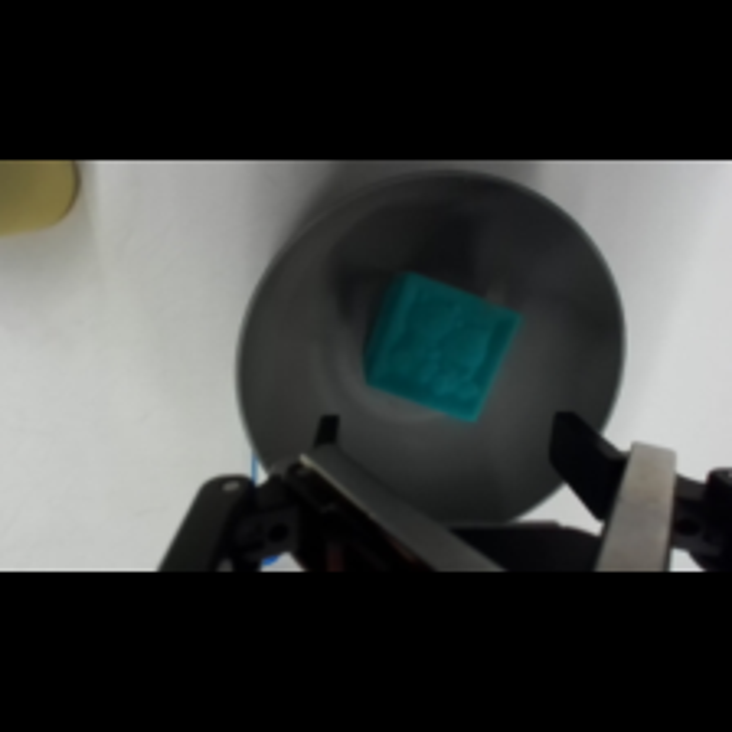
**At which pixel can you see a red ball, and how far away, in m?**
I can't answer that: there isn't a red ball in the photo.

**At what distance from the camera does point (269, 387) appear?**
0.192 meters

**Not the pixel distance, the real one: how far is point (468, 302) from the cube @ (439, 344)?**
0.024 meters

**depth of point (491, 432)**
0.238 meters

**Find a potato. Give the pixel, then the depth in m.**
No potato in view, so I can't say.

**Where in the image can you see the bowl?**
(295, 351)

